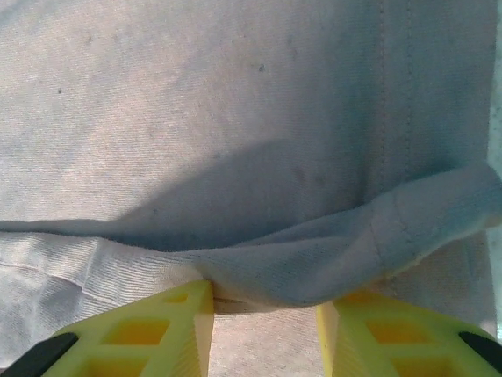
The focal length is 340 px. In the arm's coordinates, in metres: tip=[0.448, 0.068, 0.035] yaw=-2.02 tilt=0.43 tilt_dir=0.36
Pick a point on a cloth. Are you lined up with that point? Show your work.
Cloth: pixel (261, 126)
Spot straight below the gripper: (264, 297)
Error right in the image ≈ -0.007 m
Error up in the image ≈ 0.045 m
Image right, in the arm's axes = (cos(yaw), sin(yaw)) = (cos(-2.02), sin(-2.02)) = (-0.434, -0.901)
Image up, in the arm's axes = (-sin(yaw), cos(yaw)) = (0.901, -0.434)
Move = error right * image right + error up * image up = -0.007 * (-0.434, -0.901) + 0.045 * (0.901, -0.434) = (0.044, -0.013) m
Target = tip + move = (0.448, 0.068) + (0.044, -0.013) = (0.492, 0.055) m
Distance to move = sqrt(0.044^2 + (-0.013)^2) = 0.046 m
Lined up (within 0.02 m)? 0.046 >= 0.02, so no
